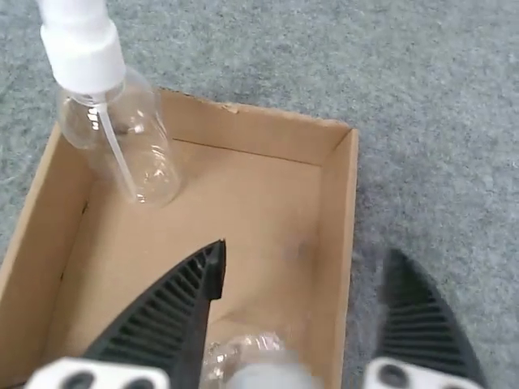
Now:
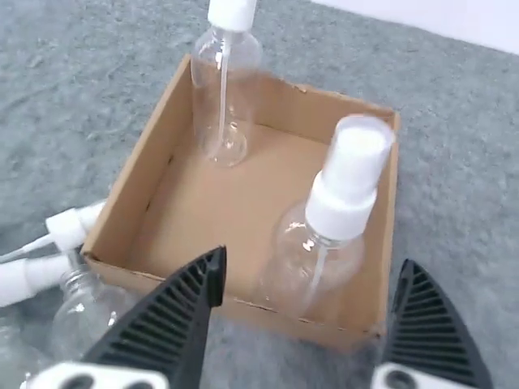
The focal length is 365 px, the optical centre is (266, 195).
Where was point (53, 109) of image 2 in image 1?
out of view
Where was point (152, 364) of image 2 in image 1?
on the gripper
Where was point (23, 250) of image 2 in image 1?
out of view
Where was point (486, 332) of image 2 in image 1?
hidden
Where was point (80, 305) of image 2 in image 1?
out of view
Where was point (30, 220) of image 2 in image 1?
out of view
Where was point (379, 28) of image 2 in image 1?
out of view
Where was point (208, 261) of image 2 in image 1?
on the gripper
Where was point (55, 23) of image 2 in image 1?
out of view
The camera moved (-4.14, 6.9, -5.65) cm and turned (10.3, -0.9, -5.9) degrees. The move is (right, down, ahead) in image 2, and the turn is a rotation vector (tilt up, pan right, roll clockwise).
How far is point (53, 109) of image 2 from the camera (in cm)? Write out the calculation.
In image 1: out of view, so can't triangulate
Depth by eye ~ 31.5 cm
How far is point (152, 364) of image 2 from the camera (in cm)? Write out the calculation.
In image 1: it moves with the camera, so can't triangulate
Depth by eye ~ 8.3 cm
